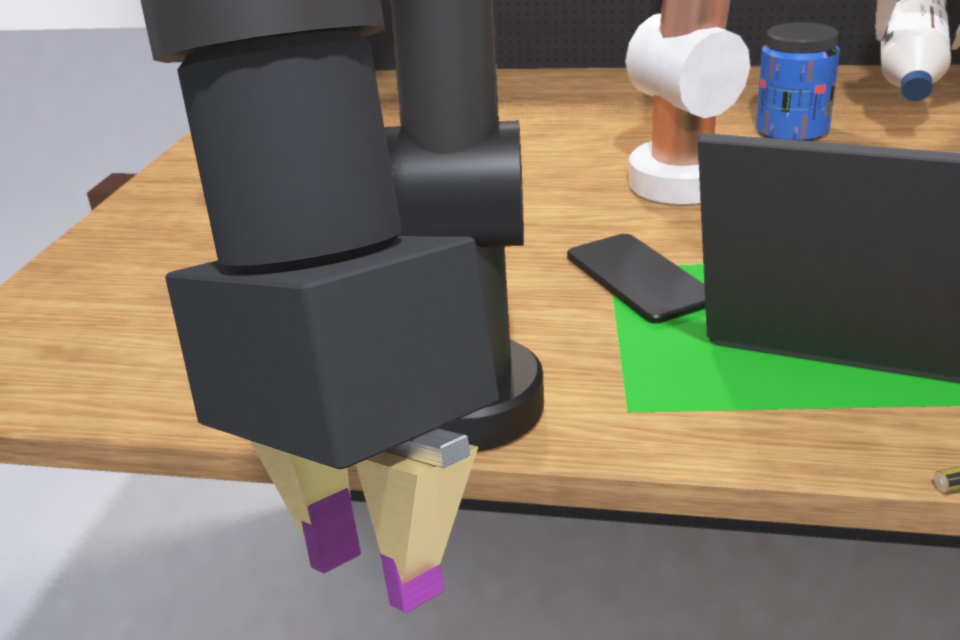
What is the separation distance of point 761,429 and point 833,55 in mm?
566

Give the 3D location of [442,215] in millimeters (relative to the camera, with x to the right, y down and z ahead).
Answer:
(-22, -62, 577)

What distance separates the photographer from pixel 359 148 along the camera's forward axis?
0.245m

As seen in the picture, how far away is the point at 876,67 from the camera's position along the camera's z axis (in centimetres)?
130.9

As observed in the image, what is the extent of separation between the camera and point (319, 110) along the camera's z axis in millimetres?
237

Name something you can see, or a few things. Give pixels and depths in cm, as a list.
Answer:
- jar (797,81): 105.6 cm

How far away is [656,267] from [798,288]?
0.637ft

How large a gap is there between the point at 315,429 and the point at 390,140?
1.226 ft

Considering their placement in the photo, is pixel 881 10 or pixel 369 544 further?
pixel 369 544

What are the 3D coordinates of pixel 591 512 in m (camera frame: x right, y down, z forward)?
(0.210, 0.363, 1.826)

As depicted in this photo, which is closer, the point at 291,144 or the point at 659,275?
the point at 291,144

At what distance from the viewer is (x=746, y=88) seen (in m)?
1.270

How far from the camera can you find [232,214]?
0.798ft

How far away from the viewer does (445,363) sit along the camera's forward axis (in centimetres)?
25.1

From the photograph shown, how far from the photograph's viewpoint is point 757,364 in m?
0.724

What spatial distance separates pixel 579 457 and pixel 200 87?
0.455 metres

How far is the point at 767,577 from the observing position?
1.684 metres

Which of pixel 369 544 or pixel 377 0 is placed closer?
pixel 377 0
